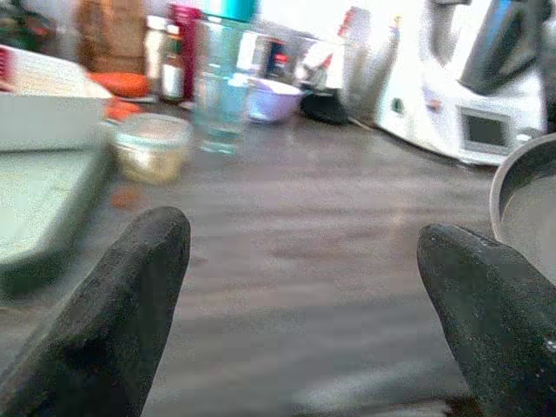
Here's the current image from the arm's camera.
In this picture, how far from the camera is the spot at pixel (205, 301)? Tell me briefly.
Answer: I'd say 20.7 centimetres.
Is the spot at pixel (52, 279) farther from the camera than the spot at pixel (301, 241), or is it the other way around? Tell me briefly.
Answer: The more distant is the spot at pixel (301, 241).
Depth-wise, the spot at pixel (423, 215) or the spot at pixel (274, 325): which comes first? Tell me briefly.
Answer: The spot at pixel (274, 325) is nearer.
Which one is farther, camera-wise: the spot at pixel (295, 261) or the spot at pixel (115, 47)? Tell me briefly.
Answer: The spot at pixel (115, 47) is farther.
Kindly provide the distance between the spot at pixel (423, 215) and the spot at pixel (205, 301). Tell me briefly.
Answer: It comes to 25.6 centimetres.
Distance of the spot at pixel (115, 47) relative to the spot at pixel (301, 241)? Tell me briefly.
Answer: It's about 49.2 centimetres.
